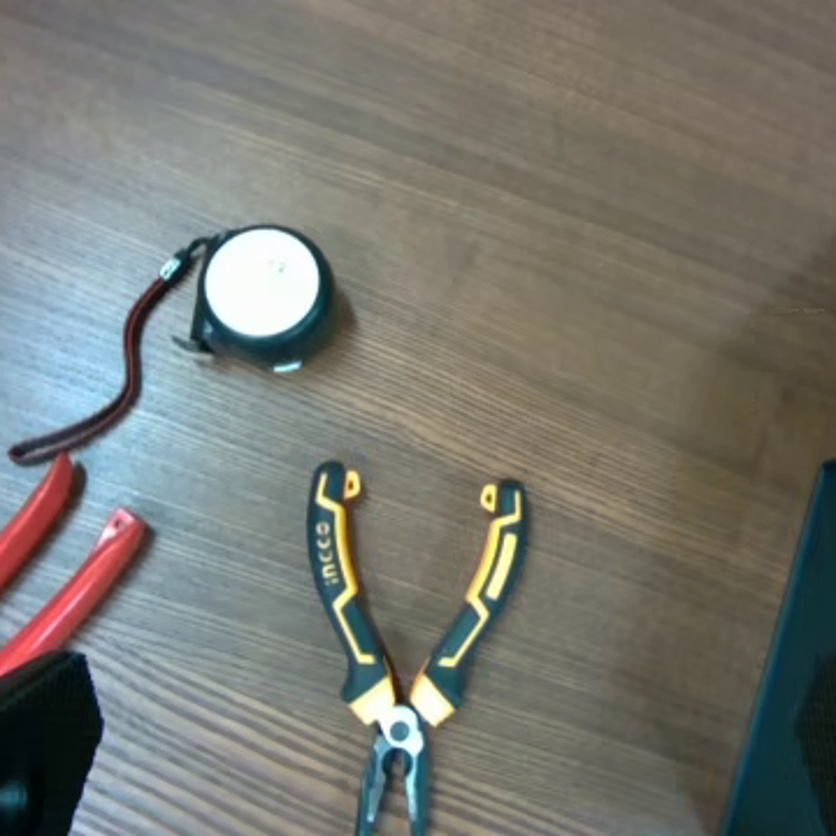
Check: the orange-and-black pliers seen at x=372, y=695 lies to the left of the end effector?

yes

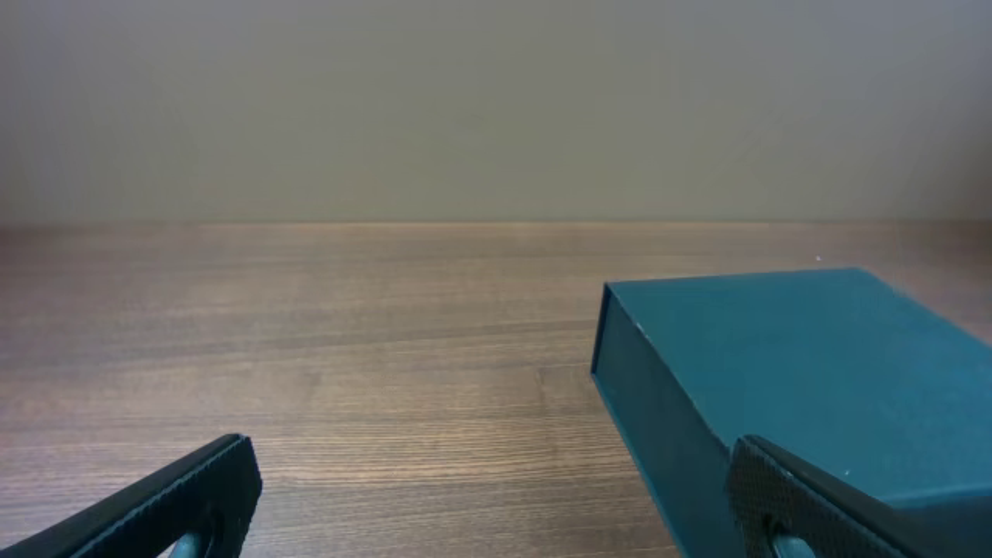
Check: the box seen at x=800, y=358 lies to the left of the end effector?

no

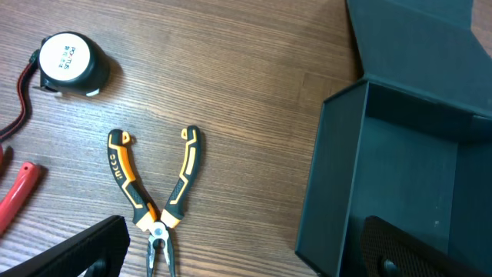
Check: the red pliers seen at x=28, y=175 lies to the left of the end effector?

yes

